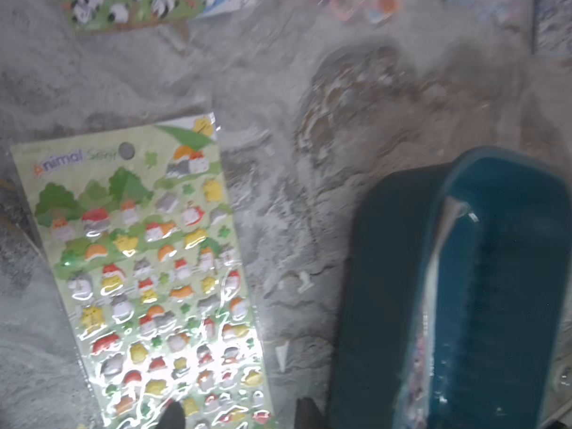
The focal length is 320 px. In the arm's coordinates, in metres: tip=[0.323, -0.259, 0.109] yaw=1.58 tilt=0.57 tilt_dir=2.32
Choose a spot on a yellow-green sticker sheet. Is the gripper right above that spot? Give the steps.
Yellow-green sticker sheet: at (127, 199)
Where the gripper would land: (171, 315)
Offset right in the image ≈ -0.021 m
Offset up in the image ≈ 0.061 m
Image right, in the arm's axes = (cos(yaw), sin(yaw)) = (cos(1.58), sin(1.58)) = (-0.009, 1.000)
Image up, in the arm's axes = (-sin(yaw), cos(yaw)) = (-1.000, -0.009)
Move = offset right * image right + offset up * image up = -0.021 * (-0.009, 1.000) + 0.061 * (-1.000, -0.009) = (-0.061, -0.022) m
Goal = tip + move = (0.323, -0.259) + (-0.061, -0.022) = (0.262, -0.281) m
Distance to move = sqrt((-0.061)^2 + (-0.022)^2) = 0.065 m
Lined up (within 0.02 m)? 0.065 >= 0.02, so no
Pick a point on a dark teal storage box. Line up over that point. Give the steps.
Dark teal storage box: at (507, 250)
Where the gripper would land: (171, 315)
Offset right in the image ≈ 0.252 m
Offset up in the image ≈ 0.024 m
Image right, in the arm's axes = (cos(yaw), sin(yaw)) = (cos(1.58), sin(1.58)) = (-0.009, 1.000)
Image up, in the arm's axes = (-sin(yaw), cos(yaw)) = (-1.000, -0.009)
Move = offset right * image right + offset up * image up = 0.252 * (-0.009, 1.000) + 0.024 * (-1.000, -0.009) = (-0.026, 0.252) m
Goal = tip + move = (0.323, -0.259) + (-0.026, 0.252) = (0.297, -0.007) m
Distance to move = sqrt((-0.026)^2 + 0.252^2) = 0.253 m
Lined up before the move (within 0.02 m)? 0.253 >= 0.02, so no
